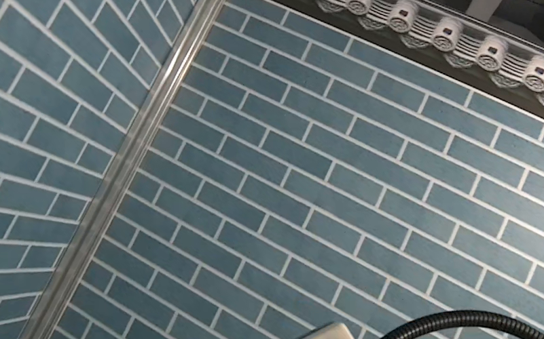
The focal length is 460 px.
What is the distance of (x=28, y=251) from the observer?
2.224 feet

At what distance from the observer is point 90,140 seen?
0.70 meters

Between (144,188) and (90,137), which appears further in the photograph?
(144,188)

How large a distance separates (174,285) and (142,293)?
0.06 meters

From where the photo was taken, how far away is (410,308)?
717 millimetres

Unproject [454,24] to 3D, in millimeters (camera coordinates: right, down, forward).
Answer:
(310, -230, 780)

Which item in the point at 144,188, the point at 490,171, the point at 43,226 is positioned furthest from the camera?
the point at 144,188

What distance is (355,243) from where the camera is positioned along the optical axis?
2.437 feet

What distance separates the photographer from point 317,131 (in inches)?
30.69

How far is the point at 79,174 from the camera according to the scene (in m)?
0.71

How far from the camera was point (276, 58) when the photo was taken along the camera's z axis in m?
0.81

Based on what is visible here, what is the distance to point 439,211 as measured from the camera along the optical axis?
2.409 feet

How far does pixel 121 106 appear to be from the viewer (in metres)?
0.74

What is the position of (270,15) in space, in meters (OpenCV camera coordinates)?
(-0.004, -0.258, 0.826)

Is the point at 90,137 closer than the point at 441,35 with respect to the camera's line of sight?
Yes

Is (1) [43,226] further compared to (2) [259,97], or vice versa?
(2) [259,97]

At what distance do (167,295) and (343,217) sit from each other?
31.8 centimetres

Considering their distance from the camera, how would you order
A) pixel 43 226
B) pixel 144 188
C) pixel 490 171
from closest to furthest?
pixel 43 226 → pixel 490 171 → pixel 144 188

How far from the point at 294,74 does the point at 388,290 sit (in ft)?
1.23

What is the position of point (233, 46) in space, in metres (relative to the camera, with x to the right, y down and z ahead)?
(-0.071, -0.205, 0.826)

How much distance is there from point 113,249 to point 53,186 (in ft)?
0.55

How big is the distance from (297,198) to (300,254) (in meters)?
0.09

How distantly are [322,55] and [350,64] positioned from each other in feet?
0.17
